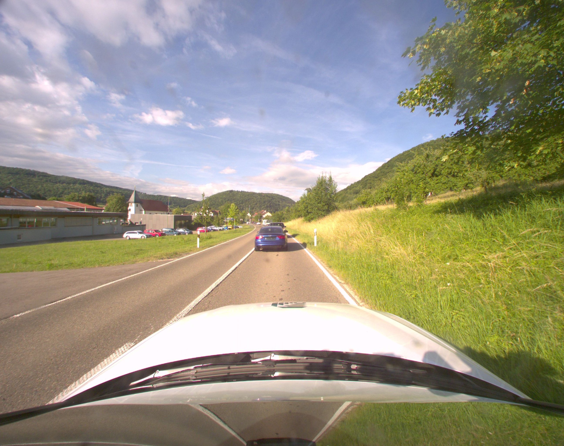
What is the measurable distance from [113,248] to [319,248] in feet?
65.9

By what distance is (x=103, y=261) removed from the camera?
10865 mm

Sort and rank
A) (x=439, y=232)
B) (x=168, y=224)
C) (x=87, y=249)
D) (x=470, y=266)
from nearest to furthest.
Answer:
(x=470, y=266) < (x=439, y=232) < (x=87, y=249) < (x=168, y=224)

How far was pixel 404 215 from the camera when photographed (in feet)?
40.9

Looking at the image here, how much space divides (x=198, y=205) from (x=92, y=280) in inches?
1287

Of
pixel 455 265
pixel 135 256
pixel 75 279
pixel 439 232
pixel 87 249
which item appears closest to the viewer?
pixel 455 265

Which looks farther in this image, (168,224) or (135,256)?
(168,224)

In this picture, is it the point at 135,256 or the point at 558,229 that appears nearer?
the point at 558,229

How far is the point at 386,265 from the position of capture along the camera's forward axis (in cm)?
627

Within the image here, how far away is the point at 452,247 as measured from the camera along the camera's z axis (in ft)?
18.0

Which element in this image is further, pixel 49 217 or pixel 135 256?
pixel 49 217

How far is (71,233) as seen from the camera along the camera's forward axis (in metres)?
39.7

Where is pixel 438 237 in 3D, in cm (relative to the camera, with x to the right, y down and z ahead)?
(496, 49, 686)

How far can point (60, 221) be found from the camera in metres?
37.8

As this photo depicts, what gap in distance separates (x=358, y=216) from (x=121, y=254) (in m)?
19.0

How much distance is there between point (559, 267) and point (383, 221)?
32.5 ft

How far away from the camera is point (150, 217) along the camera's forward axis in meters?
67.3

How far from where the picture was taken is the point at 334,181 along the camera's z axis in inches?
1371

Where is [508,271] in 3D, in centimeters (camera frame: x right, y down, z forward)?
(391, 87, 370)

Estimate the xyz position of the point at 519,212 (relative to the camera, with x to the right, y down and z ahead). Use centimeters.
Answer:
(659, -27, 596)

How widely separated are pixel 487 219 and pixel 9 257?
29545 millimetres

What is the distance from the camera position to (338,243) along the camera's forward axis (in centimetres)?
1123

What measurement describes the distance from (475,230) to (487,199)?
138 inches
